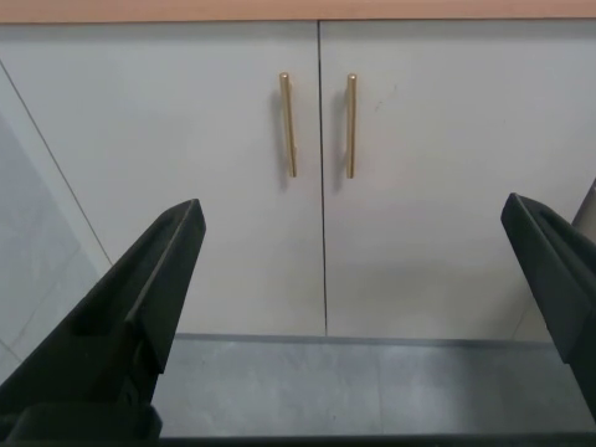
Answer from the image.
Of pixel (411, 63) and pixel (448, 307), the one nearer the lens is pixel (411, 63).
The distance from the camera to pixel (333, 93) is 46 cm.
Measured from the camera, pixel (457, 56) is 43 cm away.
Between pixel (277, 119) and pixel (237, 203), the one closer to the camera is pixel (277, 119).
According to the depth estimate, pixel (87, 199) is 60 cm from the camera.
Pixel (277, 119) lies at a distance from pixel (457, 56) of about 22 cm.
